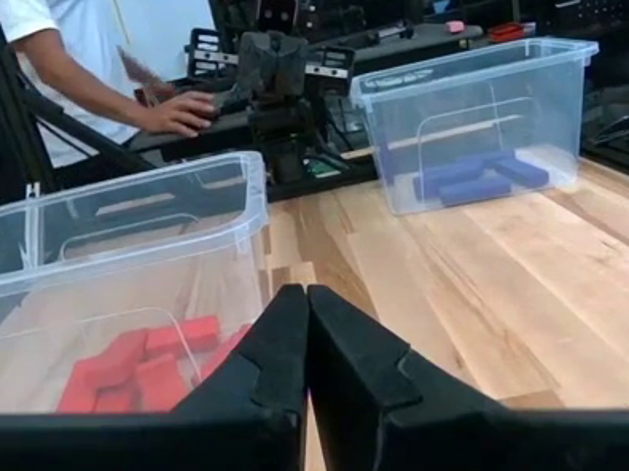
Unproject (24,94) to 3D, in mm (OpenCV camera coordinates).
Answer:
(-397, -193, 663)

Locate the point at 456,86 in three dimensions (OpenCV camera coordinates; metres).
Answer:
(0.136, -0.145, 0.513)

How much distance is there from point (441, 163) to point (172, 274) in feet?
1.279

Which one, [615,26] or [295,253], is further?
[615,26]

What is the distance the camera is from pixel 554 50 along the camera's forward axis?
2.065 feet

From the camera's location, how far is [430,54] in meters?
1.058

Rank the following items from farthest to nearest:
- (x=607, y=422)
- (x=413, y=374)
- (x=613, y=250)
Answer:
(x=613, y=250)
(x=413, y=374)
(x=607, y=422)

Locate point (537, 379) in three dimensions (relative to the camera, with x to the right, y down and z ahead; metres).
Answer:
(0.139, 0.090, 0.344)

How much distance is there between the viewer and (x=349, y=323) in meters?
0.087

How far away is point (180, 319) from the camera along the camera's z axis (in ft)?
0.891

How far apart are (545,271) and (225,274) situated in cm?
30.8

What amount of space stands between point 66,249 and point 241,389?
1.394ft

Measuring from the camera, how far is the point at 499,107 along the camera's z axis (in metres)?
0.534

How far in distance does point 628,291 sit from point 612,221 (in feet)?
0.421

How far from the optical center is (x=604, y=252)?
46.7 cm

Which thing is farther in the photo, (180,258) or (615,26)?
(615,26)

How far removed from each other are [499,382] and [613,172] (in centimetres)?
39.1

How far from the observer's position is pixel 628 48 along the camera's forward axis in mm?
2292

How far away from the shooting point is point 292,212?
2.317 ft

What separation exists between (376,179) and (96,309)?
55.2cm

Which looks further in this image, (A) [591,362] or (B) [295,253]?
(B) [295,253]

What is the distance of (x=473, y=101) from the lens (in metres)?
0.522

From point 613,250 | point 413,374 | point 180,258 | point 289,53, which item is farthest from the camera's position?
point 289,53
